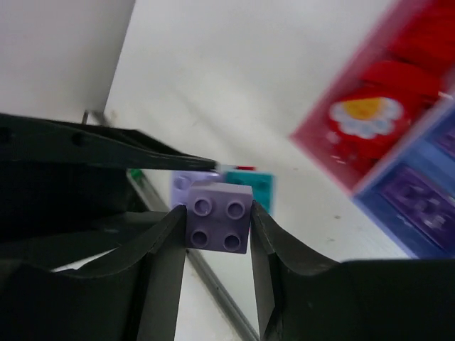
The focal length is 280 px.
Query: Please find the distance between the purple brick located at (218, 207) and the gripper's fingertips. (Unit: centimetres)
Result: 1.4
